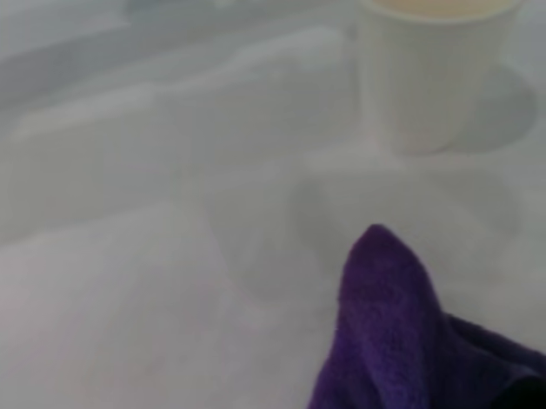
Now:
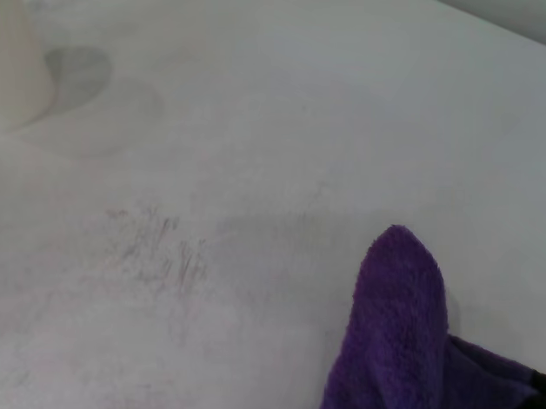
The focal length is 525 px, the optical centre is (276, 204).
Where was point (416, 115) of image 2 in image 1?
out of view
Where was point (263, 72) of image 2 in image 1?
out of view
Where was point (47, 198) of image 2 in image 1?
[456, 282]
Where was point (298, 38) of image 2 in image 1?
out of view
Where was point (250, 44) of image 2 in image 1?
out of view
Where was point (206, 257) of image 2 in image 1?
out of view
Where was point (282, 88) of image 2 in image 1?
out of view
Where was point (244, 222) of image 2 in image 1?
out of view
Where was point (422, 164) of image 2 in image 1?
out of view
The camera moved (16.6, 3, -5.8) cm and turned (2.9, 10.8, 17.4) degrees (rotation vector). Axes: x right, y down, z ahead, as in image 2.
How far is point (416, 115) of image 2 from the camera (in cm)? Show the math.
In image 1: out of view, so can't triangulate
Estimated depth ≈ 30.6 cm
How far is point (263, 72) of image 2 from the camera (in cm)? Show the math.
In image 1: out of view, so can't triangulate
Estimated depth ≈ 33.8 cm
